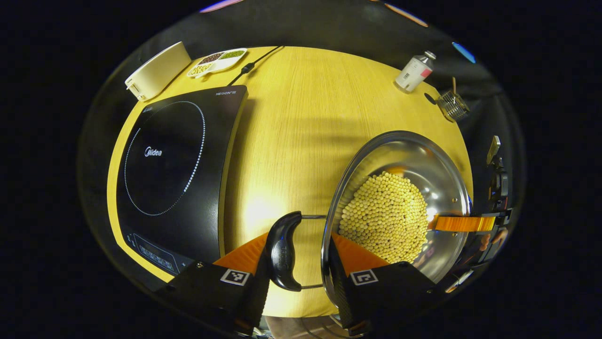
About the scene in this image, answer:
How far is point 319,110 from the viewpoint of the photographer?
225mm

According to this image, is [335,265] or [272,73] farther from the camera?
[272,73]

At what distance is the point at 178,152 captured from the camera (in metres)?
0.146

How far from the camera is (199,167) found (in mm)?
146

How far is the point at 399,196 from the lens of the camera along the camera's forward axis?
0.187m

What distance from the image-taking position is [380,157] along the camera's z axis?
0.172m

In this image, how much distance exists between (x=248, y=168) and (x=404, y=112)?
327mm

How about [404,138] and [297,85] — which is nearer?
[404,138]

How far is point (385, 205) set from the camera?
0.181m

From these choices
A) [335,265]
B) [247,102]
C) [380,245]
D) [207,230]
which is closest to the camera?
[335,265]

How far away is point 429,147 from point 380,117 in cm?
12.1

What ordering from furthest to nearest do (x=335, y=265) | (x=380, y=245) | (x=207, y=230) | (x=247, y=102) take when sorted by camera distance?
(x=247, y=102) → (x=380, y=245) → (x=207, y=230) → (x=335, y=265)

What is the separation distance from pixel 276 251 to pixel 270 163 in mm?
133

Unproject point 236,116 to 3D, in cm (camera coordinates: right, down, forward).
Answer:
(-8.3, -8.1, 16.8)

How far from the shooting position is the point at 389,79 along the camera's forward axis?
270 mm

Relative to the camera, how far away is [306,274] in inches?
6.66

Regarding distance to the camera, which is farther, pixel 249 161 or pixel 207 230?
pixel 249 161

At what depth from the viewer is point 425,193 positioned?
7.31 inches

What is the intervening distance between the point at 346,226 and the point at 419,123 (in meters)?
0.296

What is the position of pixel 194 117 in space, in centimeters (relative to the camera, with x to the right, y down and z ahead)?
(-15.3, -8.8, 15.9)

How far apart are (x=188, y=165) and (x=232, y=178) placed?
0.066 metres

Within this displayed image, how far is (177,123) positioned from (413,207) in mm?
389

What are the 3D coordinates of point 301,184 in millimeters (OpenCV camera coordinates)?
(0, 19, 198)
